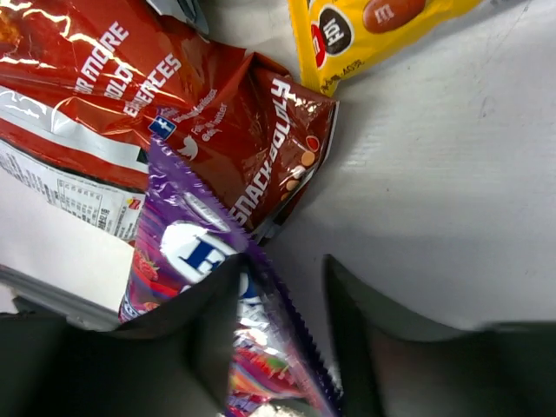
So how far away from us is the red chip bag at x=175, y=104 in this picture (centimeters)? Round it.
11

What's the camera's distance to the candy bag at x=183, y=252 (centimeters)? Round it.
16

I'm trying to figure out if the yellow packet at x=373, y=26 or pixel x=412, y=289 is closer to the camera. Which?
yellow packet at x=373, y=26

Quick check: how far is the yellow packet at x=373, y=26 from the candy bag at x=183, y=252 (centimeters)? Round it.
12

